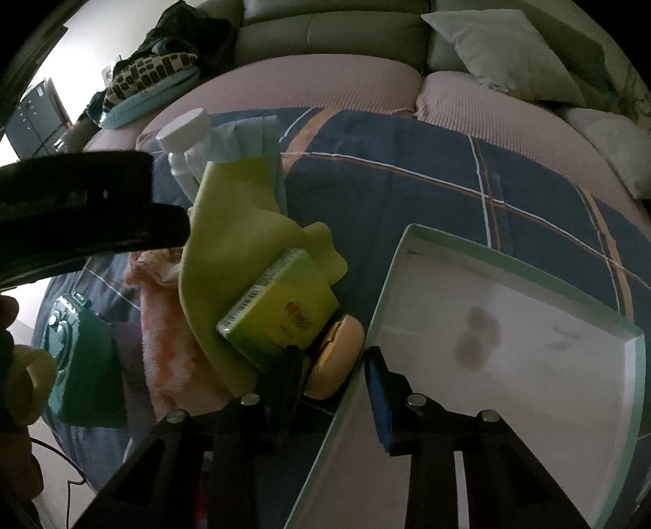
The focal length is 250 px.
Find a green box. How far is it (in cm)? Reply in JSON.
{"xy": [281, 309], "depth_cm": 12.9}
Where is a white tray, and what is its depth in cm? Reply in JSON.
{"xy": [528, 387], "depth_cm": 12.5}
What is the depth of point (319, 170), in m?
0.229
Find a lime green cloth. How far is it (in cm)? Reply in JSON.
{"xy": [236, 220], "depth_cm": 14.0}
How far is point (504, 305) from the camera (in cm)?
15.3
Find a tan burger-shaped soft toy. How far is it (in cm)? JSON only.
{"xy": [337, 346], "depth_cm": 12.1}
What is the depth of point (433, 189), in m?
0.208
